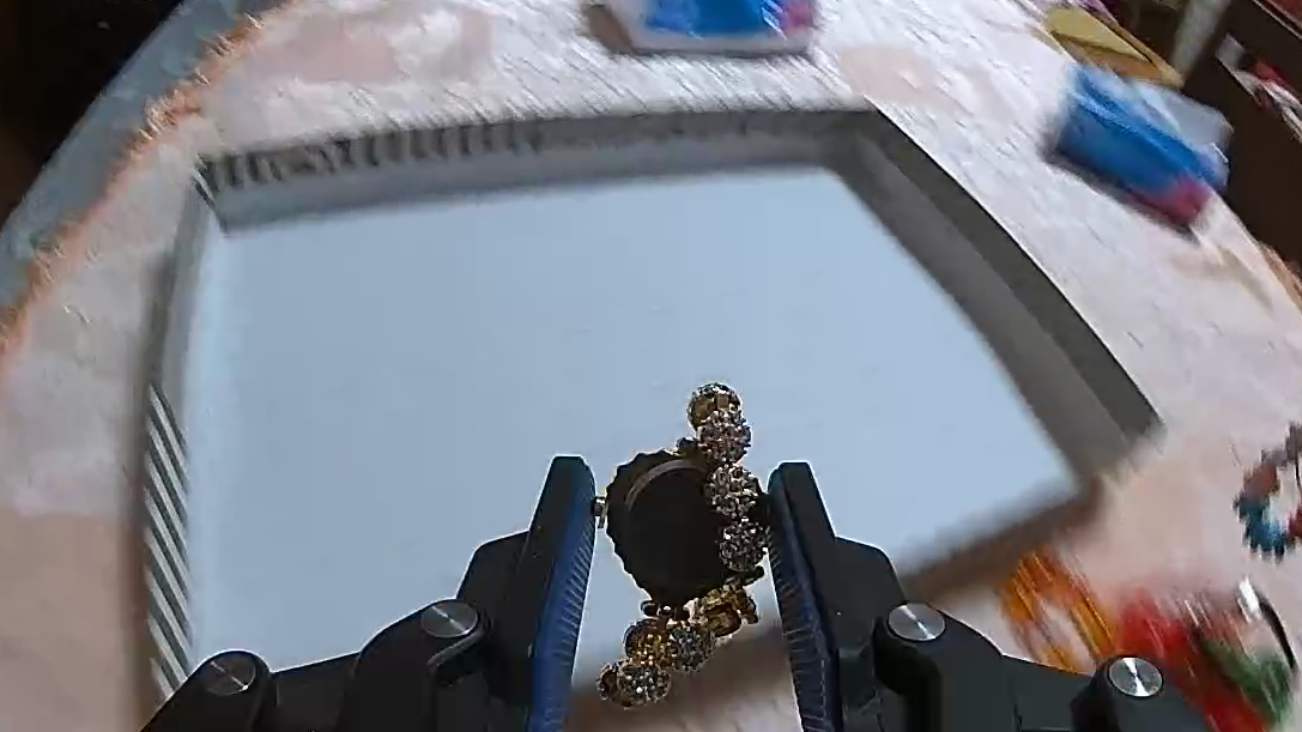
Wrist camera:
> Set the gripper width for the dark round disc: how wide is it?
About 17 mm.
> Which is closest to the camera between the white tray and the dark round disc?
The dark round disc.
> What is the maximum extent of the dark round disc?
About 26 mm.
